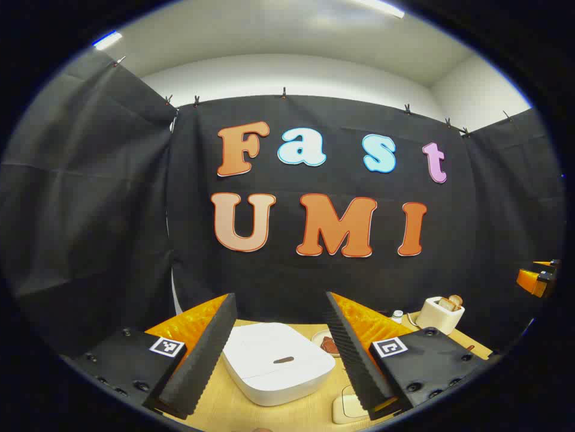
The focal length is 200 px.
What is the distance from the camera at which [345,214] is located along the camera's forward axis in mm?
785

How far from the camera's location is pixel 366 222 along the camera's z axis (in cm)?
76.5

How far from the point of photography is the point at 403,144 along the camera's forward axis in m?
0.719

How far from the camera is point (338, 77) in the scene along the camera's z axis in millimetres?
803

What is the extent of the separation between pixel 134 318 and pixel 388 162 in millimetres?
1362

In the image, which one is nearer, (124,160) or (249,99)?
(124,160)

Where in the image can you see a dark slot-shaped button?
(284, 360)

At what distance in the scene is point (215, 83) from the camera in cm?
86.5

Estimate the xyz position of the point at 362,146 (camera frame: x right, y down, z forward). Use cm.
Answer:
(33.8, -35.3, 76.6)

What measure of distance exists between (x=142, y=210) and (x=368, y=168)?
3.369 feet

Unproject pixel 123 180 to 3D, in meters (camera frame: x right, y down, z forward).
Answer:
(-0.659, -0.163, 0.547)

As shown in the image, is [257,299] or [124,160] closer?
[124,160]

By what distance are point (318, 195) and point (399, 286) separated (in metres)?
0.610

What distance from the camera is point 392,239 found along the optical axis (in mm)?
736

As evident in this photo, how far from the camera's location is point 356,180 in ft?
2.546

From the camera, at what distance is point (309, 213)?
2.670 feet

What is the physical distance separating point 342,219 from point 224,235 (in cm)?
54.4
